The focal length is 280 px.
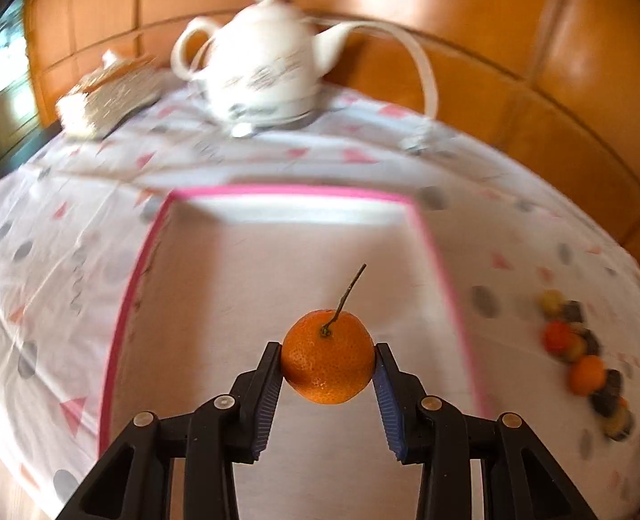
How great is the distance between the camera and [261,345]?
14.7 centimetres

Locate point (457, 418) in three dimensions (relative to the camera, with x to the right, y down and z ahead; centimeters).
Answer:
(3.8, 4.3, 6.0)

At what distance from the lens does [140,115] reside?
34.2 cm

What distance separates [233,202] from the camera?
0.637 feet

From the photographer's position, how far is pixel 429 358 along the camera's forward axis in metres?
0.153

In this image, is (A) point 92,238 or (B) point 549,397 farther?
(A) point 92,238

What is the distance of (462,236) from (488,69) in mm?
282

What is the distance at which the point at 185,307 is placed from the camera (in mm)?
154

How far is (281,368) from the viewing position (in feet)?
0.333

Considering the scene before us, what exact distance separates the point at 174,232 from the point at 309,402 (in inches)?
5.83

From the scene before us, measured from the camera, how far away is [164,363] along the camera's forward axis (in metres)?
0.129

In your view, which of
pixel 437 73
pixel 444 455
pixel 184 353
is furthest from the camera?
pixel 437 73

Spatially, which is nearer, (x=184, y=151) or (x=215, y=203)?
(x=215, y=203)

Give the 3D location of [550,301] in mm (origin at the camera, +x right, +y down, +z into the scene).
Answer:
(215, 35, 189)

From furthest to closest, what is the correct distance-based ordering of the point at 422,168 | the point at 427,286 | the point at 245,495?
the point at 422,168
the point at 427,286
the point at 245,495

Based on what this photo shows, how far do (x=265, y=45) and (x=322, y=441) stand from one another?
34.9cm

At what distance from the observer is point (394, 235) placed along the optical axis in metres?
0.214

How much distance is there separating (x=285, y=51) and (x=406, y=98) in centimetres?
20.7

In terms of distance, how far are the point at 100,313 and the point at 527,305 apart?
347 millimetres

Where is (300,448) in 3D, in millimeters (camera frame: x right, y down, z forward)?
(-10, 93, 114)

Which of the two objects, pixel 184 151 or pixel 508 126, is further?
pixel 508 126

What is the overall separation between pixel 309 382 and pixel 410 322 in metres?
0.097

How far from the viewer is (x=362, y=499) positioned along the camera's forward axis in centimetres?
9.8
